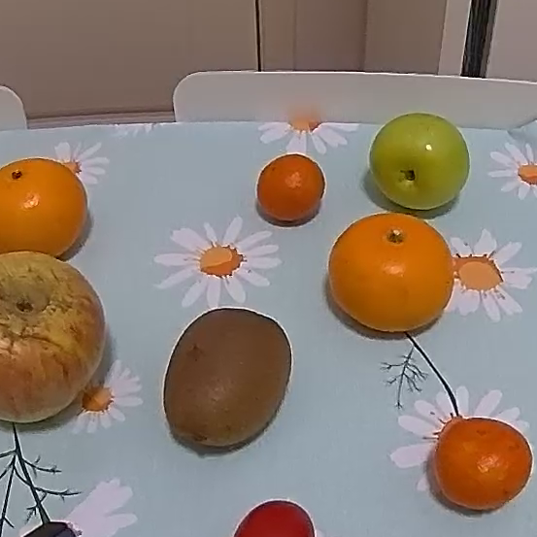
Direction check: does moving the large apple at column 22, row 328 to the kiwi mean going left or right in the image?
Right.
If the gripper fingers can only open to 110 mm, is the kiwi narrow enough to fit between them?
Yes.
